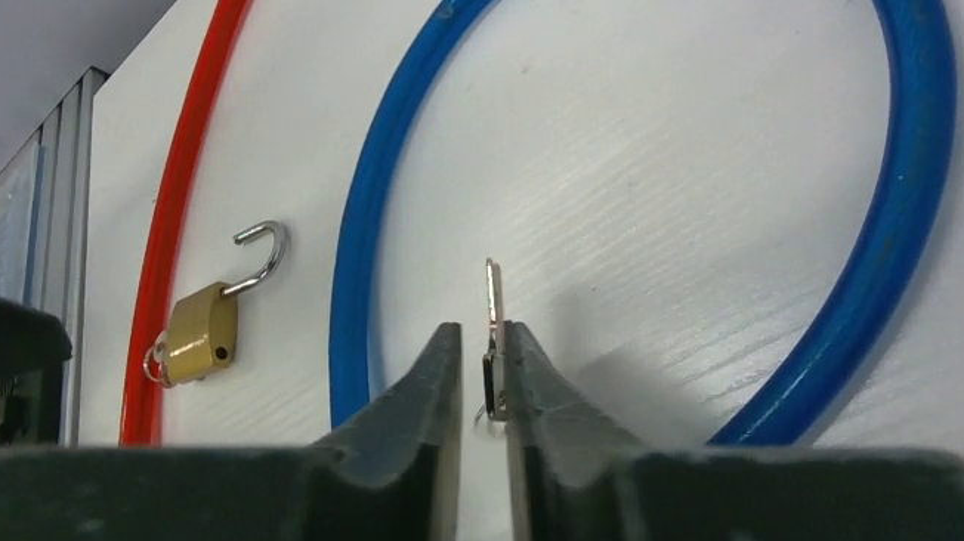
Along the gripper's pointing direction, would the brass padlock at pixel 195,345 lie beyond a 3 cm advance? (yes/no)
Yes

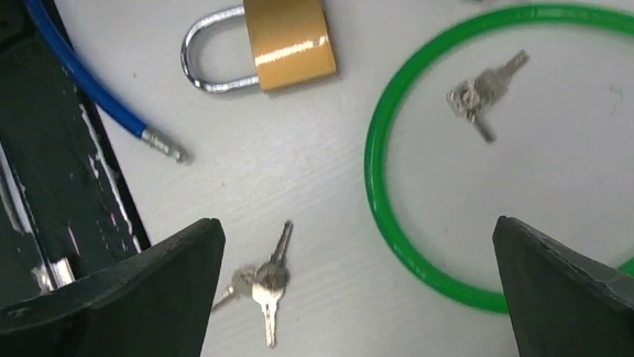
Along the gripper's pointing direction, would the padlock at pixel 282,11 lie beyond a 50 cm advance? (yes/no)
No

